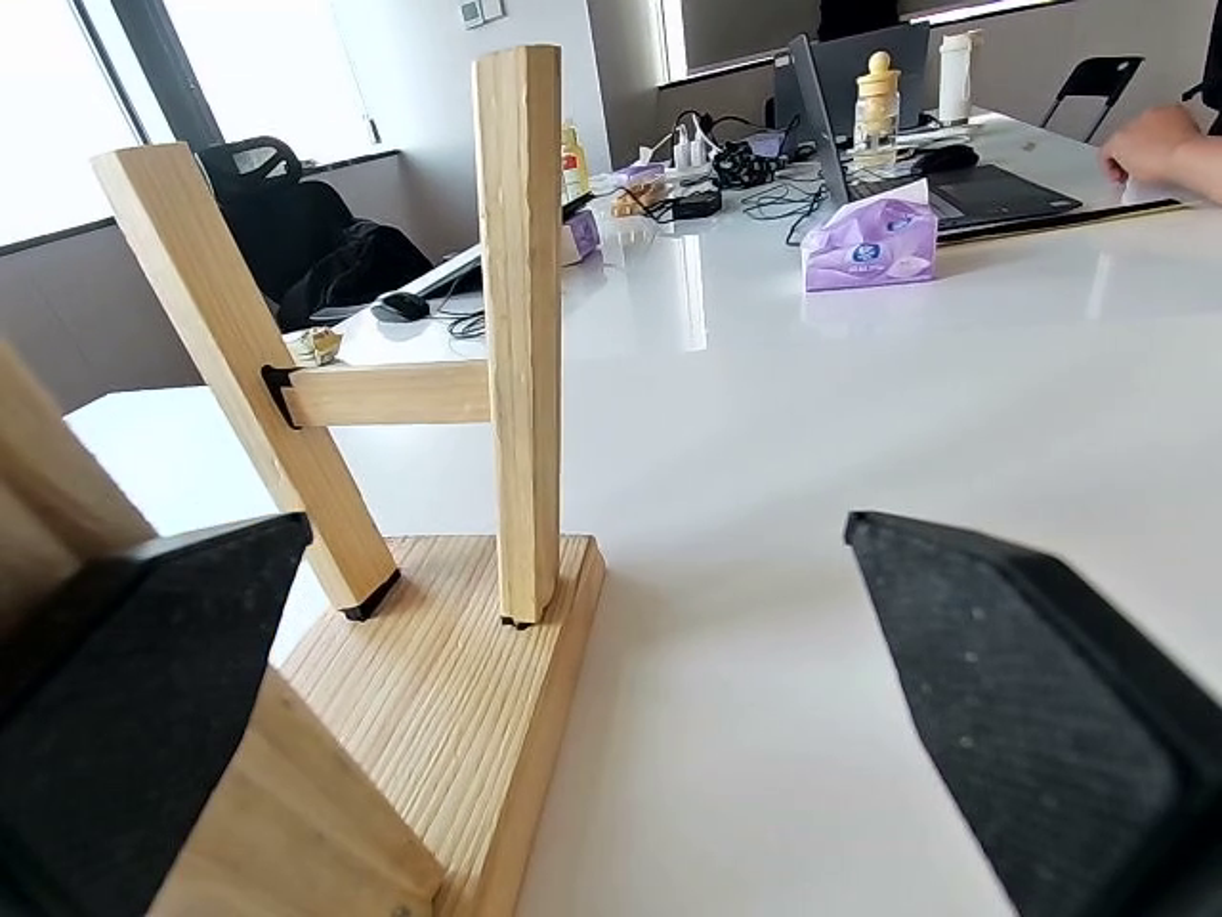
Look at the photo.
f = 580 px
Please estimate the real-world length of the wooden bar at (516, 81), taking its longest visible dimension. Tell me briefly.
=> It's 19.3 centimeters long.
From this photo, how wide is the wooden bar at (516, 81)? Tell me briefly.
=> It measures about 2.3 centimeters.
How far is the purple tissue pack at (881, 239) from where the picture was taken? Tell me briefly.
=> Roughly 57.5 centimeters.
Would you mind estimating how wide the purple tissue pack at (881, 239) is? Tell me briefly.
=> About 8.0 centimeters.
